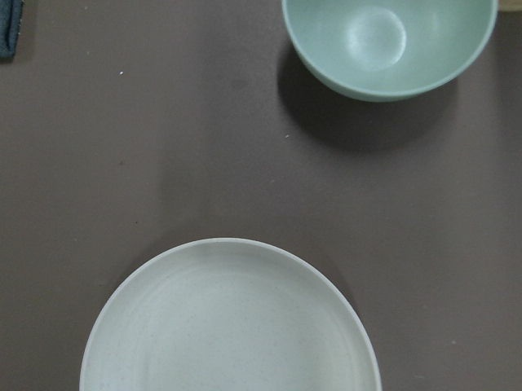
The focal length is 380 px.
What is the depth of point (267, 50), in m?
0.267
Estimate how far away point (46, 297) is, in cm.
25.6
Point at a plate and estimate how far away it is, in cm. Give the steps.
Location: (220, 314)
Opposite edges: (99, 314), (356, 314)
Apparent span = 356 − 99 = 257 px
Real span ≈ 15.3 cm
Depth = focal length × real span / apparent span = 380 × 15.3 / 257 = 22.6 cm
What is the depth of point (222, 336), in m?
0.243
